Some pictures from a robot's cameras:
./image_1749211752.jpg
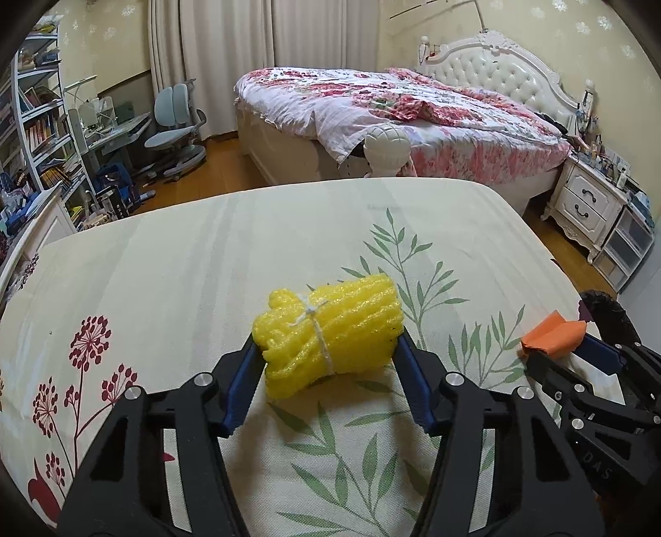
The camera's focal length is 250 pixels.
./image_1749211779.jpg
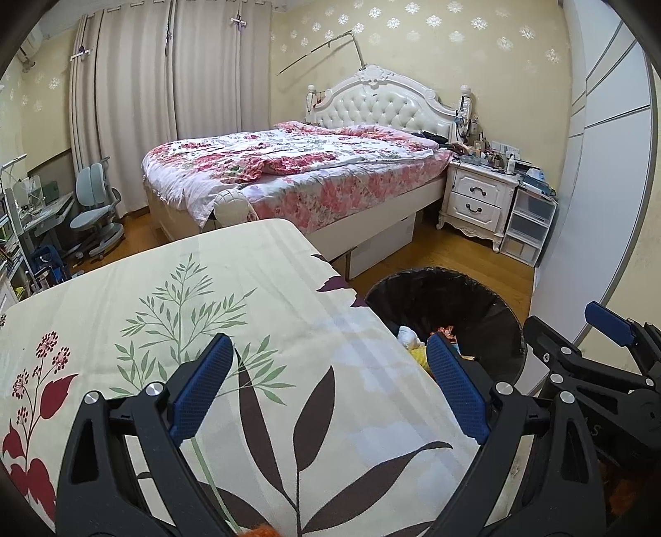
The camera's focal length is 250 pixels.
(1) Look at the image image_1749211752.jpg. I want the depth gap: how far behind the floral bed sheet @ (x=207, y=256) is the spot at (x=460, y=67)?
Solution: 144.3 centimetres.
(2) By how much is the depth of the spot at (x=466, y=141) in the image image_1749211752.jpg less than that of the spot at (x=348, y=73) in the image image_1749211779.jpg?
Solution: 161.5 centimetres.
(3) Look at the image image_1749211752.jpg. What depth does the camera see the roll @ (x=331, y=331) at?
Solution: 9.5 centimetres.
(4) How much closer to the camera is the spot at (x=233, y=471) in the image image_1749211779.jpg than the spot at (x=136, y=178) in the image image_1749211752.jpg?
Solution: 160.1 centimetres.
